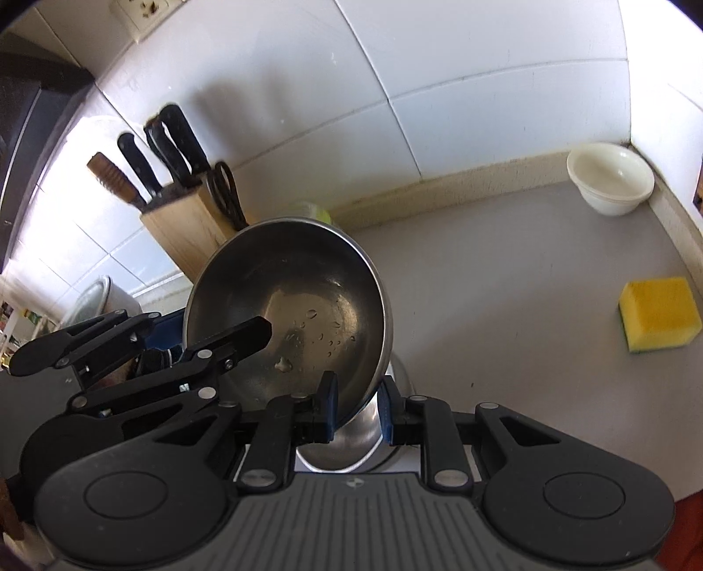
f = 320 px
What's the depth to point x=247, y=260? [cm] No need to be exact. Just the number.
16
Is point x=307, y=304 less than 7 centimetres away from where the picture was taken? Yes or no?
no
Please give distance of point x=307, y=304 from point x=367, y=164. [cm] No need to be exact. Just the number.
29
